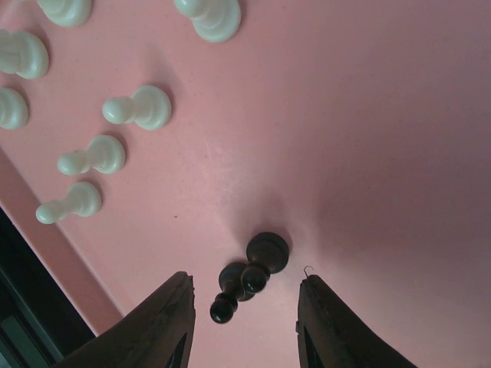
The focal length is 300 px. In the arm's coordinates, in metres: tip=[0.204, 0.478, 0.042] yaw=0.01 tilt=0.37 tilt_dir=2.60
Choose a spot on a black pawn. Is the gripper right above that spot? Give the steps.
Black pawn: at (268, 252)
Where the gripper would land: (249, 289)
Error right in the image: about 0.002 m
Error up in the image: about 0.008 m
Image right, in the arm's axes = (cos(yaw), sin(yaw)) = (cos(0.01), sin(0.01)) = (1.000, 0.010)
Image up, in the arm's axes = (-sin(yaw), cos(yaw)) = (-0.010, 1.000)
Move = error right * image right + error up * image up = 0.002 * (1.000, 0.010) + 0.008 * (-0.010, 1.000) = (0.002, 0.008) m
New position = tip + move = (0.204, 0.478) + (0.002, 0.008) = (0.206, 0.486) m
Length of the move = sqrt(0.002^2 + 0.008^2) = 0.008 m
Lined up (within 0.02 m)? 0.008 < 0.02, so yes
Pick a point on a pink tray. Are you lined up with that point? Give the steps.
Pink tray: at (331, 128)
Where the gripper would land: (249, 289)
Error right in the image: about 0.020 m
Error up in the image: about 0.050 m
Image right, in the arm's axes = (cos(yaw), sin(yaw)) = (cos(0.01), sin(0.01)) = (1.000, 0.010)
Image up, in the arm's axes = (-sin(yaw), cos(yaw)) = (-0.010, 1.000)
Move = error right * image right + error up * image up = 0.020 * (1.000, 0.010) + 0.050 * (-0.010, 1.000) = (0.019, 0.050) m
New position = tip + move = (0.204, 0.478) + (0.019, 0.050) = (0.223, 0.528) m
Length of the move = sqrt(0.019^2 + 0.050^2) = 0.053 m
Lined up (within 0.02 m)? 0.053 >= 0.02, so no
